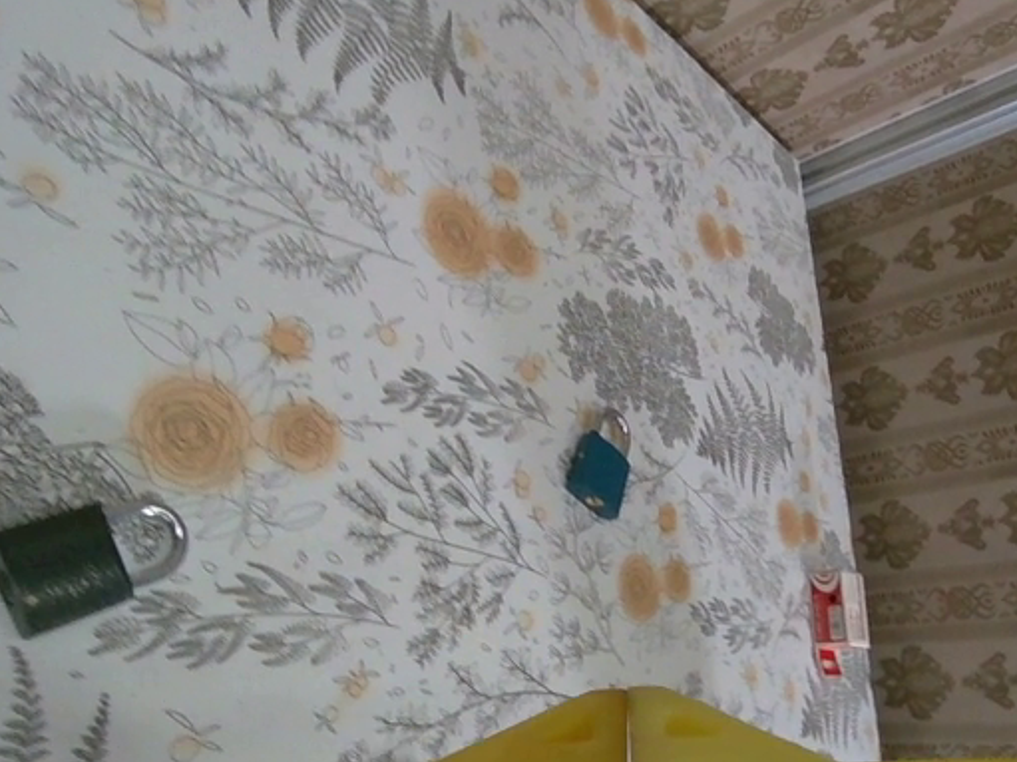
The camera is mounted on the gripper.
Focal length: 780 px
[request] If you packed items into a bag while scanning the picture left to right, would the small blue padlock at pixel (600, 462) go in after the dark padlock at pixel (60, 571)?
[reply] yes
[request] Where should a text box go to avoid covering the dark padlock at pixel (60, 571), right or left?
[reply] right
